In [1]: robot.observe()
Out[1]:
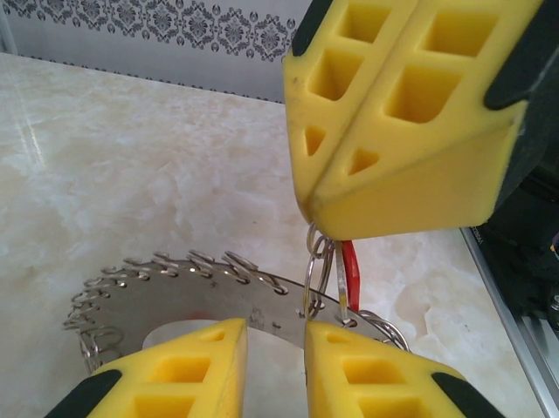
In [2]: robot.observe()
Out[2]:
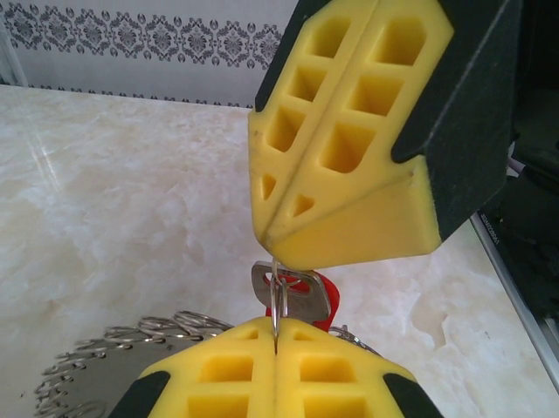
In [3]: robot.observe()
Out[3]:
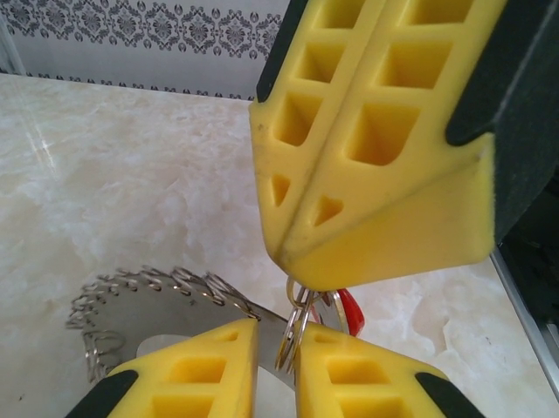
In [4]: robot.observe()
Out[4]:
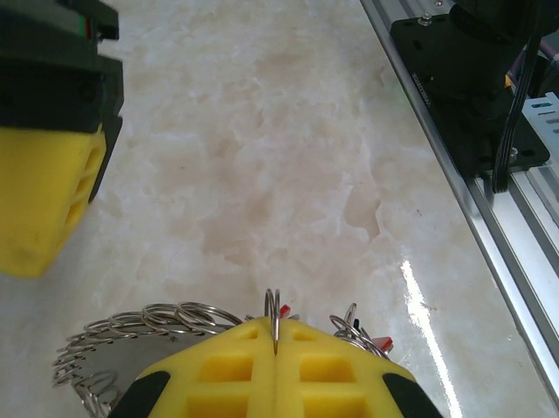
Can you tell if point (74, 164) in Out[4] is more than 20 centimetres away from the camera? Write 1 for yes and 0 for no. 0
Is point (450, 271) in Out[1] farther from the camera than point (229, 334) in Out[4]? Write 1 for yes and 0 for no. 1
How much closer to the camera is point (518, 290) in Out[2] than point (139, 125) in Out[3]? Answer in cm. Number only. 17
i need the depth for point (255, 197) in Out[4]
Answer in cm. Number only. 27
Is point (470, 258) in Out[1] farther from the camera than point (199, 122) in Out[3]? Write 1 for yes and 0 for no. 0
